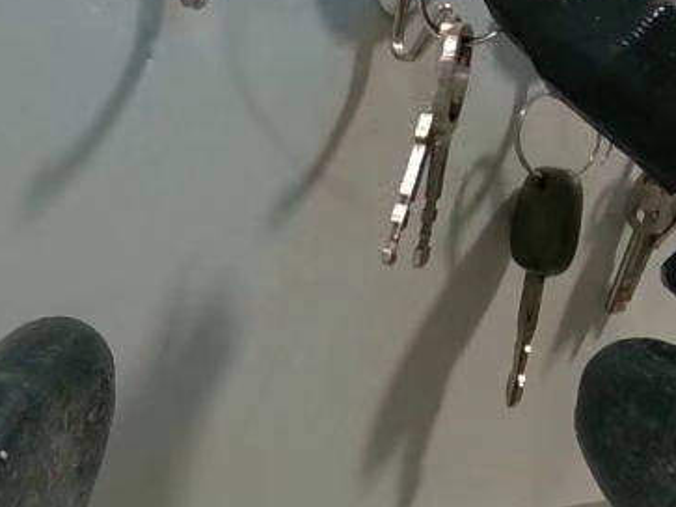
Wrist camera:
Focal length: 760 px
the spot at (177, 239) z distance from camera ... 7.6 in.
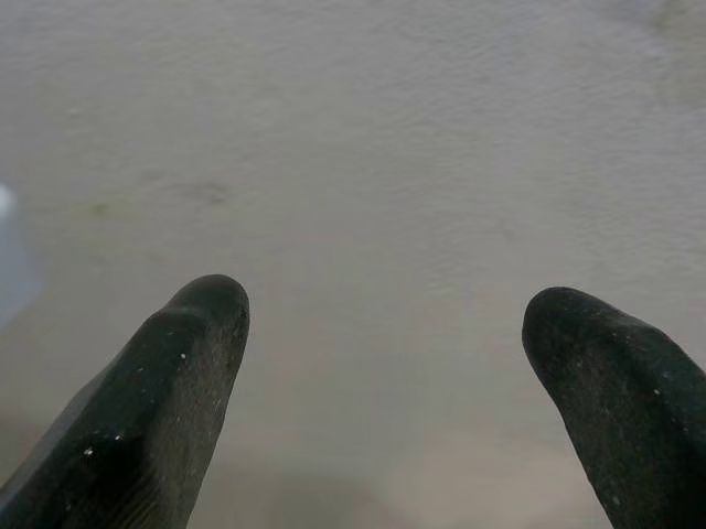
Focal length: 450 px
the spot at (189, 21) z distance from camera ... 7.9 in.
